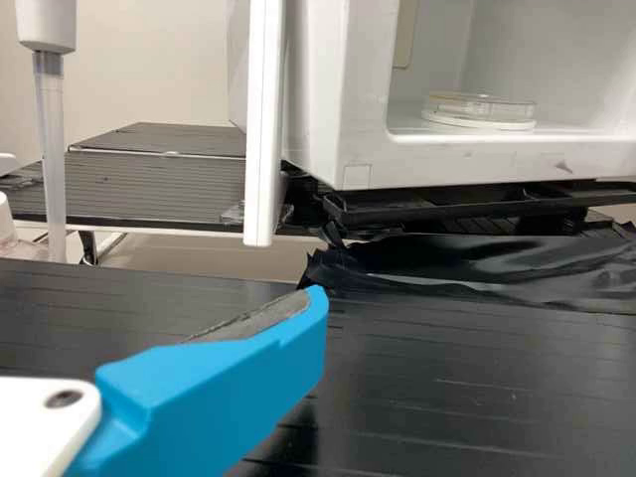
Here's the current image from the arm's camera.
* **distance point (444, 395) to the petri dish at (481, 112):** 0.26 metres.
* **point (169, 118) camera distance:** 1.02 metres.
* **point (387, 83) depth estimate:** 0.27 metres.
